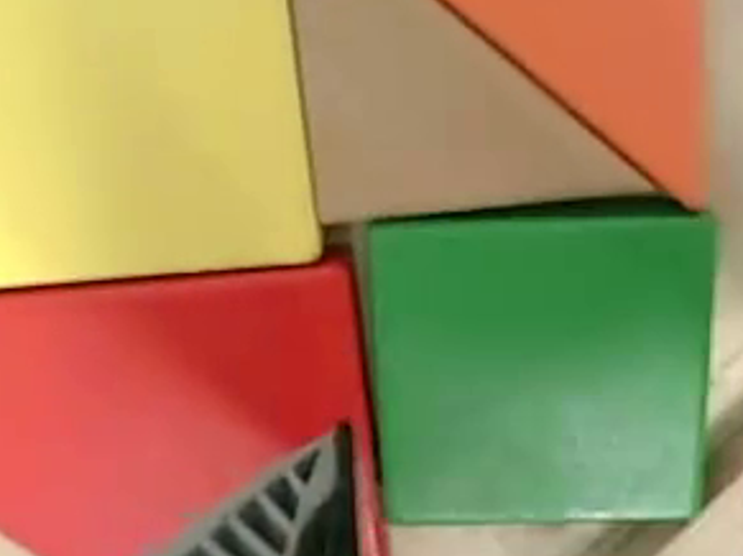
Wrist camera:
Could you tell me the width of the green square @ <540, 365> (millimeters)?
36 mm.
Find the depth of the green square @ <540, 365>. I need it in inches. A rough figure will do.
5 in.
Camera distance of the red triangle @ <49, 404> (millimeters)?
126 mm.
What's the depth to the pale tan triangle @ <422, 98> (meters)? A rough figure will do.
0.11 m.
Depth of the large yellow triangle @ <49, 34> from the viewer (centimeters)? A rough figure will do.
11 cm.
